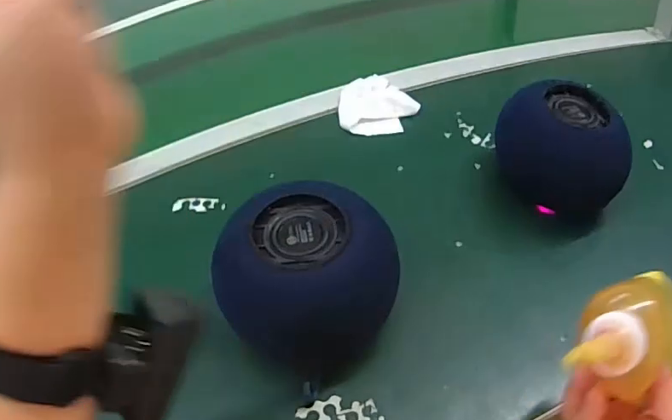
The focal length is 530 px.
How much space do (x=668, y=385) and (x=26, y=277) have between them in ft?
1.038

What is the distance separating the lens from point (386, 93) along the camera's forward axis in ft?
1.981

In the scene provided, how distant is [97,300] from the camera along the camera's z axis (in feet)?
0.629

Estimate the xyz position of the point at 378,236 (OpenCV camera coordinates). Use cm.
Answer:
(3.0, 1.9, 37.0)

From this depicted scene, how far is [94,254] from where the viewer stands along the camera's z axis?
0.608 ft

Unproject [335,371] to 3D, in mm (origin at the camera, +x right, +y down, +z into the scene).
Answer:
(0, 117, 369)

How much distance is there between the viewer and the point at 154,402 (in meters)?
0.221

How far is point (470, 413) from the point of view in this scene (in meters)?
0.355

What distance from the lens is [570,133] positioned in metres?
0.438

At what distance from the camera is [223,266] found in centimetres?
35.9

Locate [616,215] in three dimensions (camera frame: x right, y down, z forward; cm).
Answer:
(28.9, -0.9, 49.0)

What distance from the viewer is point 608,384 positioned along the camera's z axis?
239mm

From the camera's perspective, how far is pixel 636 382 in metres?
0.238
